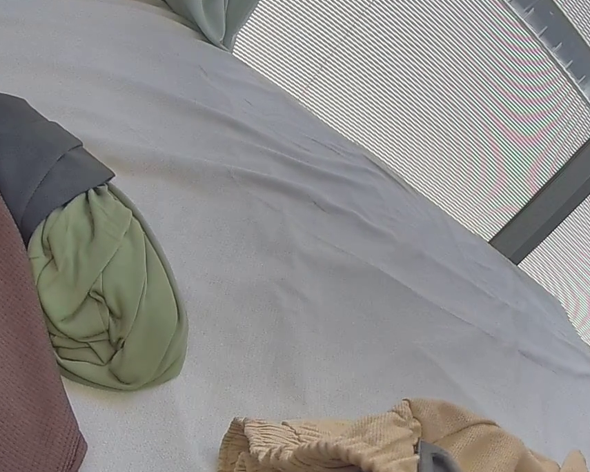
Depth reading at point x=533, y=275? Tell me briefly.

That's 1.308 meters.

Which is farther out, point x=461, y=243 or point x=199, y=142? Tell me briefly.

point x=461, y=243

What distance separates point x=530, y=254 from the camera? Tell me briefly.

It's roughly 1.256 meters from the lens.

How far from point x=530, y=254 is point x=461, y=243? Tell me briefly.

Looks like 0.566 meters.

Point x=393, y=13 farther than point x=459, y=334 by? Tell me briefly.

0.502 meters.

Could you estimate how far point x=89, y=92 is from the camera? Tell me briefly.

Estimated at 0.410 meters.

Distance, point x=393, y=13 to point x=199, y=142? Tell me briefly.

It comes to 0.871 meters.

